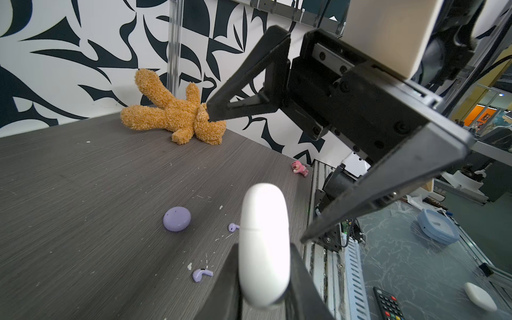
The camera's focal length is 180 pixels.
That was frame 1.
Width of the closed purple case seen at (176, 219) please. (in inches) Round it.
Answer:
2
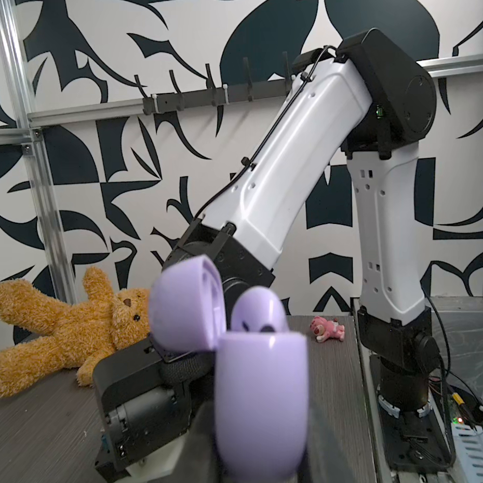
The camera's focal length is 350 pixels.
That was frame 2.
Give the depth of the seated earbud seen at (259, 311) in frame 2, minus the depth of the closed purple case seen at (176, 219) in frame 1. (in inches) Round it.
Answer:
-11
